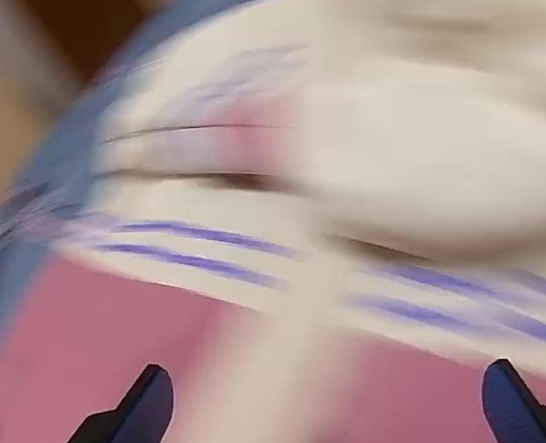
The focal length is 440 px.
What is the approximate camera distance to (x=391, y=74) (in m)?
0.212

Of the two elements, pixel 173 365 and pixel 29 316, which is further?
pixel 29 316

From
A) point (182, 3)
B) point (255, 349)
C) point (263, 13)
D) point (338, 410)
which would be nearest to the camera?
point (338, 410)

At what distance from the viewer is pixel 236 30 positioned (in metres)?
0.336

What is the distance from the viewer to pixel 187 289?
0.897ft

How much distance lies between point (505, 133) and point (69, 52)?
194.8 centimetres

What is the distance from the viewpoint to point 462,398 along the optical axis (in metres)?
0.162

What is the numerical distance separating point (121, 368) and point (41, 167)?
0.427 m

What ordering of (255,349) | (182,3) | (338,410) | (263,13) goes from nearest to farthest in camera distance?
1. (338,410)
2. (255,349)
3. (263,13)
4. (182,3)

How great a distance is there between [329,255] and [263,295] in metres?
0.045

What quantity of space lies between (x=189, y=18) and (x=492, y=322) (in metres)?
0.691

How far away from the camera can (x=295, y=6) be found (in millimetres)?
307

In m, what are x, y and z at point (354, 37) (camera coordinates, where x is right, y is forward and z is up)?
(0.043, 0.231, 0.105)

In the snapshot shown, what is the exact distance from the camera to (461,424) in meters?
0.155

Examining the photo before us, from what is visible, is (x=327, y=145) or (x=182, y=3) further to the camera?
(x=182, y=3)

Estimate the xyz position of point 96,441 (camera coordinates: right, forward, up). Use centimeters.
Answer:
(-3.8, 7.7, -4.4)

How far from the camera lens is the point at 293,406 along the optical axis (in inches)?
7.85

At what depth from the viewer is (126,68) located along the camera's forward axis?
0.672 meters

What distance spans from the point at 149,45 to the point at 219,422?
0.661 metres

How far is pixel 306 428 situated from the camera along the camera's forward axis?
189 mm

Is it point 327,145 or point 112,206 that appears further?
point 112,206

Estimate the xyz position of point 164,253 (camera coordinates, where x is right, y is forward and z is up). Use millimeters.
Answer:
(-77, 303, -21)

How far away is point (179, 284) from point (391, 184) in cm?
15.2
